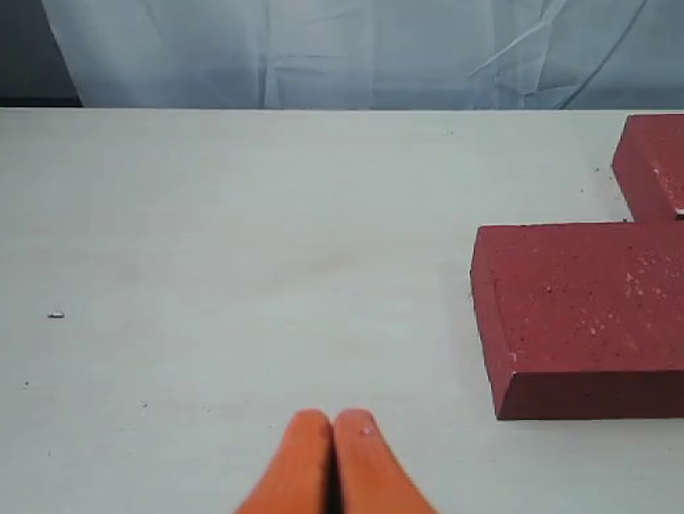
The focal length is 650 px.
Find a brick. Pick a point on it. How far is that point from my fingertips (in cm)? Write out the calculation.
Where the fingertips would meet: at (334, 462), depth ≈ 12.0 cm
Brick: at (607, 318), depth ≈ 37.2 cm
Forward = object depth - fingertip depth = 37.2 - 12.0 = 25.2 cm
Right of the fingertips ≈ 15.9 cm
Down from the fingertips ≈ -1.5 cm
Straight-line distance = √(forward² + right² + down²) = √(25.2² + 15.9² + (-1.5)²) = 29.8 cm
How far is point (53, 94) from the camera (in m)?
0.703
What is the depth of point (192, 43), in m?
0.640
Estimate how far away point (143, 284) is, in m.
0.474
